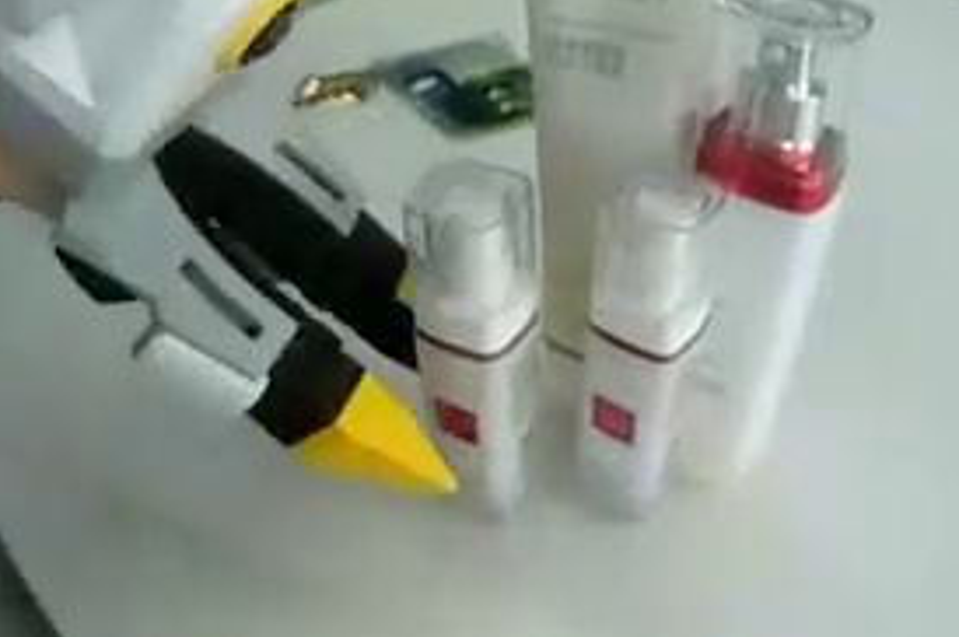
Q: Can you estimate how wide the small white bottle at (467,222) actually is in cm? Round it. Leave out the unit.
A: 3
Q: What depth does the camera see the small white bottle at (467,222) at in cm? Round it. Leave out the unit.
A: 17
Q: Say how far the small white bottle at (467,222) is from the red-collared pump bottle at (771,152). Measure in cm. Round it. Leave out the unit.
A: 8
